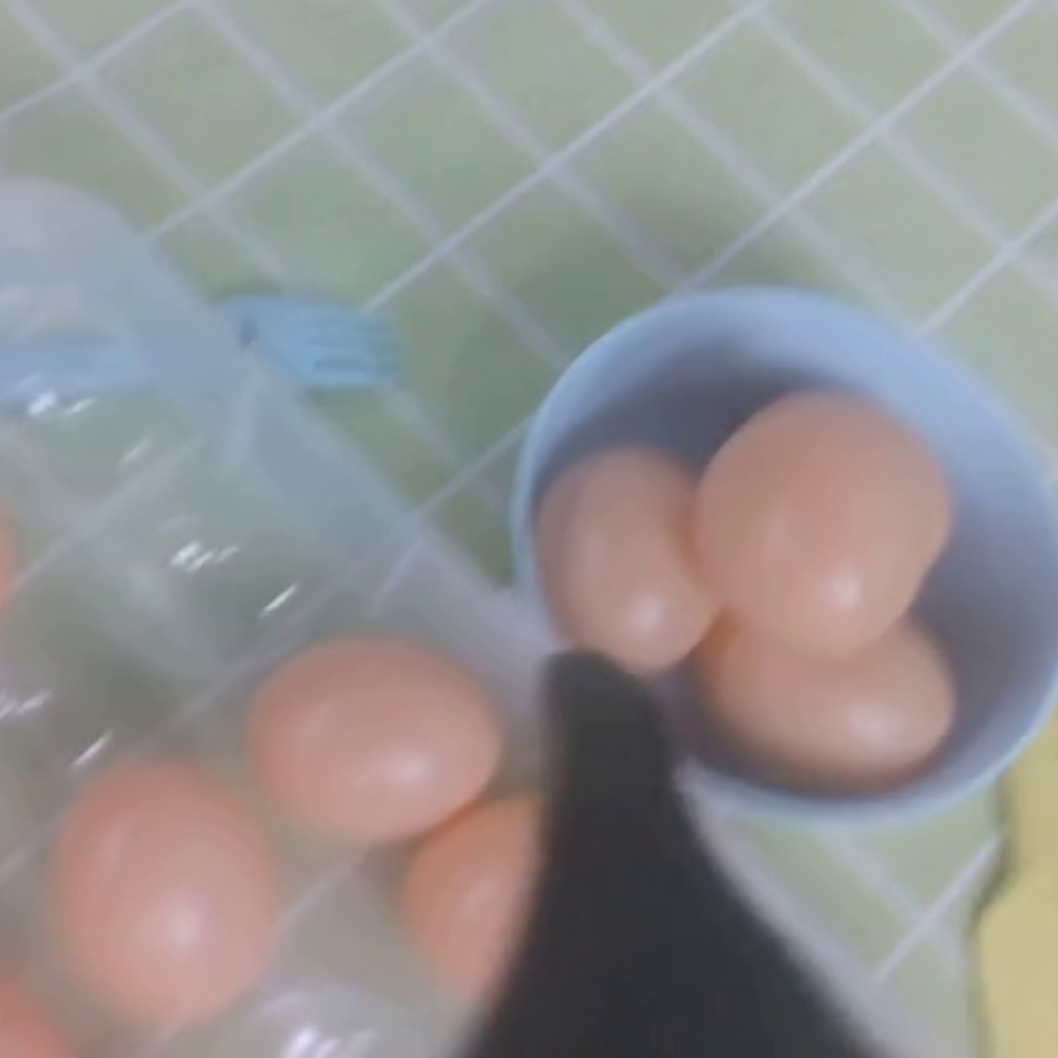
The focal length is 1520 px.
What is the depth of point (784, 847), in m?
0.348
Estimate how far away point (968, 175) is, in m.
0.421
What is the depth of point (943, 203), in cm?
41.6
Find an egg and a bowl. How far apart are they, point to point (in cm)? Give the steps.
Egg: at (372, 741), depth ≈ 30.8 cm
Bowl: at (693, 364), depth ≈ 35.4 cm
Gap across the image ≈ 11.0 cm
Depth gap = 35.4 - 30.8 = 4.6 cm
Total distance = sqrt(gap across the image^2 + depth gap^2) = sqrt(11.0^2 + 4.6^2) = 11.9 cm
